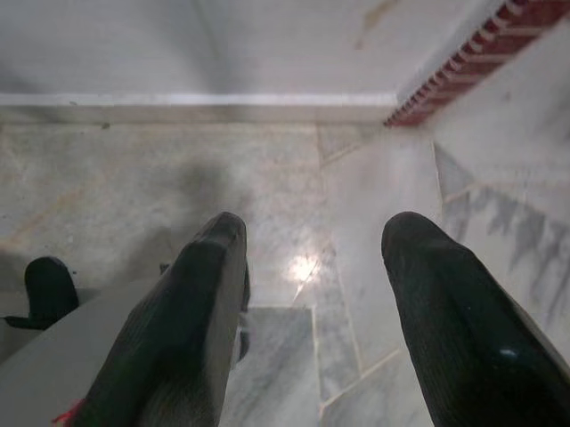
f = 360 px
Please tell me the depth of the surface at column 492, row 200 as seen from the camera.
64.3 centimeters

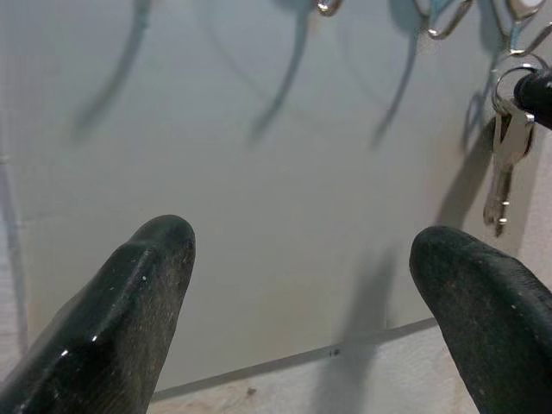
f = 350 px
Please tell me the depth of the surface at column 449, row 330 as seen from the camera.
8.3 centimeters

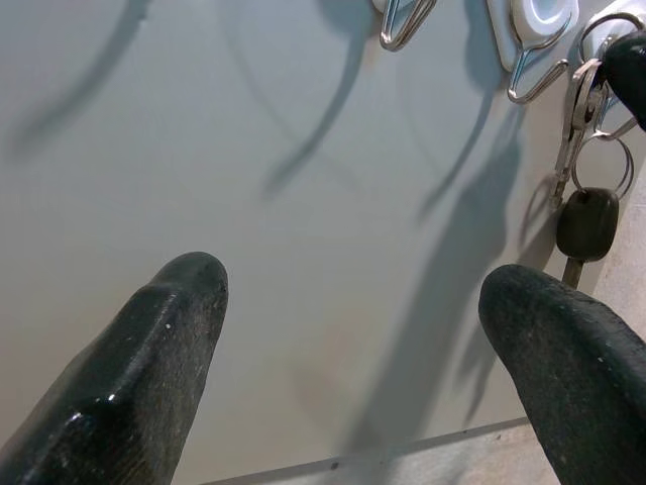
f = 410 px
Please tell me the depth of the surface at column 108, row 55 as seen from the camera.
9.6 centimeters

